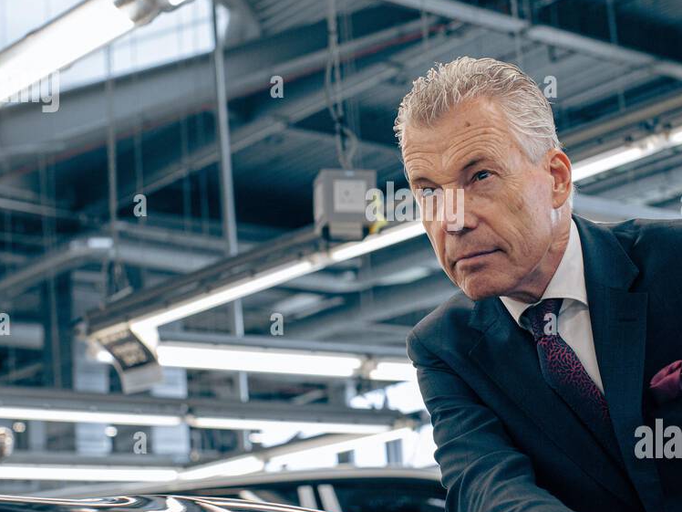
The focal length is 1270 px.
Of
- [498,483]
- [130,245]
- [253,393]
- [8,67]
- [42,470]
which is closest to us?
[498,483]

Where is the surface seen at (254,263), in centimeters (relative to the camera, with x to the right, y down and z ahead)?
(-42, 4, 621)

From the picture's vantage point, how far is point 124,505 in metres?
1.47

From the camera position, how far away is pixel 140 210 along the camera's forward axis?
9.77m

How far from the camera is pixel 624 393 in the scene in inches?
56.9

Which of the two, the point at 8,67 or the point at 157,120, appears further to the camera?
the point at 157,120

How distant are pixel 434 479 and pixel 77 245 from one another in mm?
8097

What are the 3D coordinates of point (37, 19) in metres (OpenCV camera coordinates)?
(-2.32, -1.81, 9.90)

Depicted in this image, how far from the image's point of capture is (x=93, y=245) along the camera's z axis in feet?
37.4

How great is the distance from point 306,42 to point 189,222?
4.26 m

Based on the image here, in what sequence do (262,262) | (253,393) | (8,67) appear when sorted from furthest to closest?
(253,393) → (262,262) → (8,67)

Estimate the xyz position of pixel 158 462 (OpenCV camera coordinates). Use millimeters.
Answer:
(-1570, 1774, 11080)

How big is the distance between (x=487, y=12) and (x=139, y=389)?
3.94m

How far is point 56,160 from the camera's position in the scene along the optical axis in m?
11.1

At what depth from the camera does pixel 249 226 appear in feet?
43.3

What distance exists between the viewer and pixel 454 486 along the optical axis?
1.52m

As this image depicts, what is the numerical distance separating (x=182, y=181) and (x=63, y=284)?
206 cm

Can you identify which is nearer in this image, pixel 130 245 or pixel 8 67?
pixel 8 67

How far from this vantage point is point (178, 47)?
10.2 m

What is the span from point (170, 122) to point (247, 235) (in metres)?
2.43

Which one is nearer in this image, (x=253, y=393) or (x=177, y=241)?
(x=177, y=241)

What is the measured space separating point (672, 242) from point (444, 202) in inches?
12.7

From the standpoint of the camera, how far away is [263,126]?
1058cm
